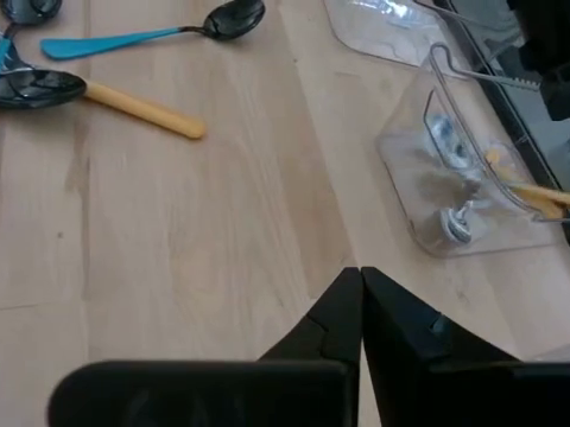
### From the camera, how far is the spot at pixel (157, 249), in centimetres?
Around 25.8 centimetres.

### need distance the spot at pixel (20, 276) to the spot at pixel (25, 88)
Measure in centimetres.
Around 12.3 centimetres.

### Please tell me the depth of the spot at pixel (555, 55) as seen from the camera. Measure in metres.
Around 0.260 metres.

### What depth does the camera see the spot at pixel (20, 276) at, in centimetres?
Around 22.5 centimetres.

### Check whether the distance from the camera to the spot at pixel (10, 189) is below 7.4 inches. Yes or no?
No.

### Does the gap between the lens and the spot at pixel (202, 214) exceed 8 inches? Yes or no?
Yes.

